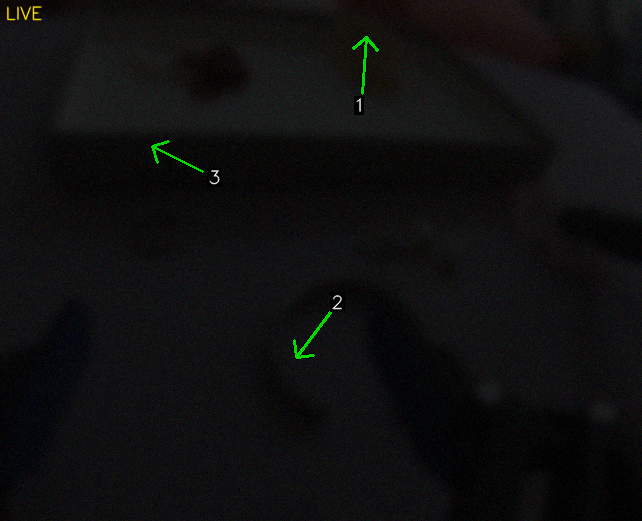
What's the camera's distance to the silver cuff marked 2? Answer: ~162 mm.
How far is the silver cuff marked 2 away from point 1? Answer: ~305 mm.
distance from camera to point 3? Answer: ~175 mm.
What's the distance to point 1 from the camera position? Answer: ~351 mm.
